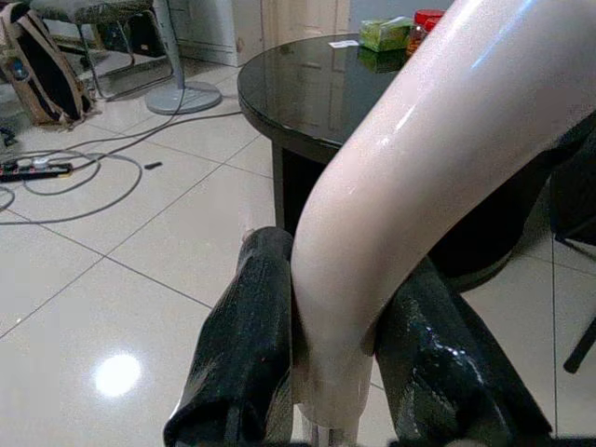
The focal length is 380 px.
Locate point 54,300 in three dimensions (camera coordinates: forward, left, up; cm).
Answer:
(88.0, 56.5, -18.8)

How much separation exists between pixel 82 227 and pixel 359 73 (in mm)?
856

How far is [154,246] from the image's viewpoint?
100.6 centimetres

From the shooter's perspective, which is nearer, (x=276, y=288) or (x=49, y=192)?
(x=276, y=288)

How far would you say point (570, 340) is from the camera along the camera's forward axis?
2.526 ft

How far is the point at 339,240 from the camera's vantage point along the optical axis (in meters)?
0.060

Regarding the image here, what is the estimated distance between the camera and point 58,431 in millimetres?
670

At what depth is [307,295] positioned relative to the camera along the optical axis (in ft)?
0.219

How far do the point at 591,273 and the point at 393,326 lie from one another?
3.541ft

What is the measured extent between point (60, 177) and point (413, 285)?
4.771 feet

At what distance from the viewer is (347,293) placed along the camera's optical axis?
0.209 ft

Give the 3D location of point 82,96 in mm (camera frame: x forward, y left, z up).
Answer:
(1609, 916, 526)

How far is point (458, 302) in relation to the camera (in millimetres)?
62

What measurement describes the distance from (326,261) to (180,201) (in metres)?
1.145

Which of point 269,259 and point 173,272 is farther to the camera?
point 173,272

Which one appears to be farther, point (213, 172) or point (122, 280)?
point (213, 172)

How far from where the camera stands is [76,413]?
691 millimetres

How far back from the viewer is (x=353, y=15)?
1257mm

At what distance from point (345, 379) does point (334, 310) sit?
0.025 metres

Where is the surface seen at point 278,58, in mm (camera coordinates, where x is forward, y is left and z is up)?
(954, 46, 408)

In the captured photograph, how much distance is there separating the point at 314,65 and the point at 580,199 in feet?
2.383

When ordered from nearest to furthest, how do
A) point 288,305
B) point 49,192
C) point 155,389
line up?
1. point 288,305
2. point 155,389
3. point 49,192

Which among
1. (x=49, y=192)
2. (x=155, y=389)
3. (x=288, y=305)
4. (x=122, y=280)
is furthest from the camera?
(x=49, y=192)
